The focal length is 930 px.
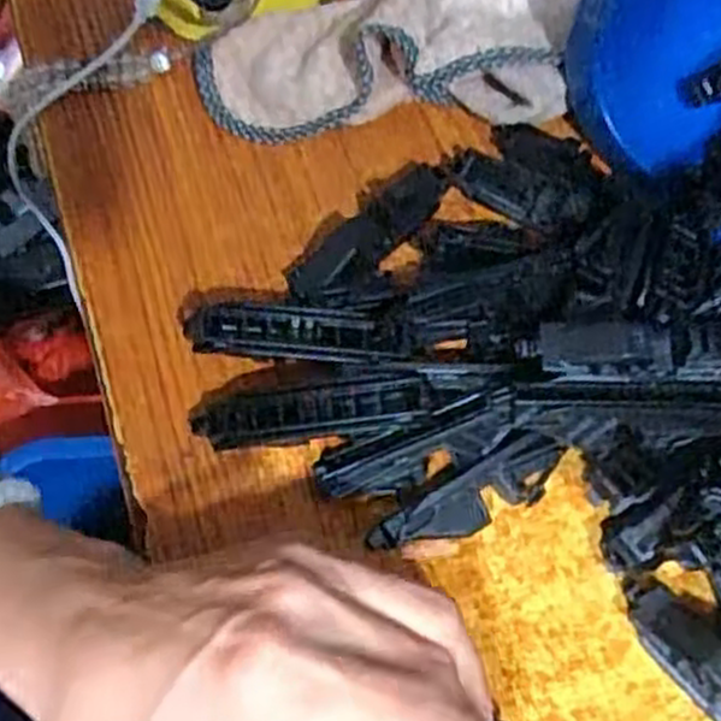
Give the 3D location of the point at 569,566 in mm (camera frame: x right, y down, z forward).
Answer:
(68, 67, 312)

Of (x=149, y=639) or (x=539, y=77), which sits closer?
(x=149, y=639)

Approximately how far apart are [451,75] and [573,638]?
21.5cm

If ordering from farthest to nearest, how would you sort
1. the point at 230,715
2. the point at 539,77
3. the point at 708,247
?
1. the point at 539,77
2. the point at 708,247
3. the point at 230,715

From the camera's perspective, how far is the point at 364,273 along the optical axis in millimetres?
339

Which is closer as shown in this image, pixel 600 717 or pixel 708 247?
pixel 600 717

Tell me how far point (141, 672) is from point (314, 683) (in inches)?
1.73

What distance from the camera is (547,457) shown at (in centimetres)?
31.3

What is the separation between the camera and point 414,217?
1.185 feet

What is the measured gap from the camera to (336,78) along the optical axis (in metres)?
0.376

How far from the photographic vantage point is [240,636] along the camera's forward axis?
0.737 ft

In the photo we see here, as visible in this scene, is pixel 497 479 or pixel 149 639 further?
pixel 497 479

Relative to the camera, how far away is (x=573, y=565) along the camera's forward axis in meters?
0.313

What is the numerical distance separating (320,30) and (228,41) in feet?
0.129

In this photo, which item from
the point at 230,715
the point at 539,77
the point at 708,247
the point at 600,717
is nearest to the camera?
the point at 230,715

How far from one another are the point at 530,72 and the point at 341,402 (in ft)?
0.533

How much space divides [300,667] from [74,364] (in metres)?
0.617

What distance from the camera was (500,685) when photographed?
0.295 m

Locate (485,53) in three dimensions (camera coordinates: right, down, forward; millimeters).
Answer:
(50, -123, 369)

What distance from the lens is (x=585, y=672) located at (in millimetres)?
299

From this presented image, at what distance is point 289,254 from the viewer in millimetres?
356

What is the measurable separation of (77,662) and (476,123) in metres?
0.261

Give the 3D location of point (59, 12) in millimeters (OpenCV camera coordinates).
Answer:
(-133, -153, 395)
